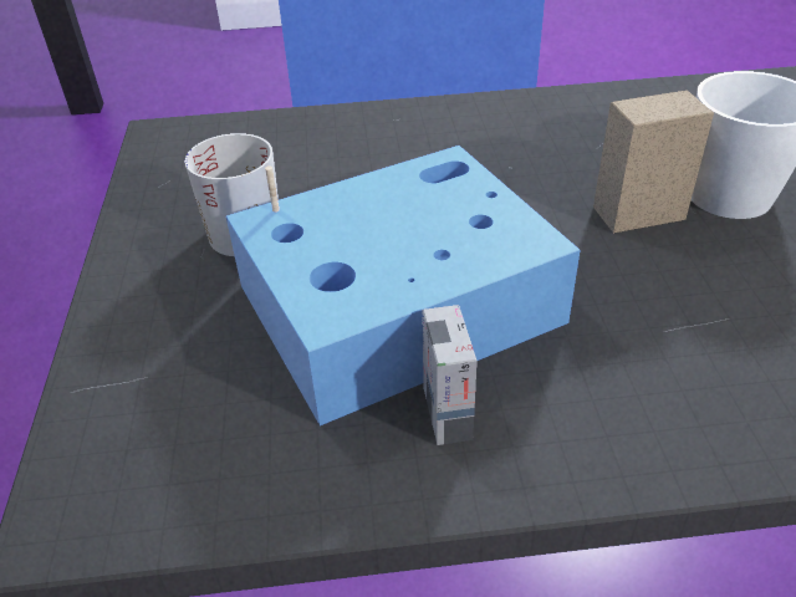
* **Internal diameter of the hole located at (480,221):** 16 millimetres
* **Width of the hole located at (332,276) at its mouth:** 29 millimetres
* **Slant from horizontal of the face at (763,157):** 85 deg
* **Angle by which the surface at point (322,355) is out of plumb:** 1 deg
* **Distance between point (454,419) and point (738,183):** 313 millimetres
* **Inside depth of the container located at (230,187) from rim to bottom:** 70 millimetres
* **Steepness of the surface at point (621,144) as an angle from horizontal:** 90 deg
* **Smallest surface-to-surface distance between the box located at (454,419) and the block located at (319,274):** 5 millimetres
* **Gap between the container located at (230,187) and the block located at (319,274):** 29 millimetres
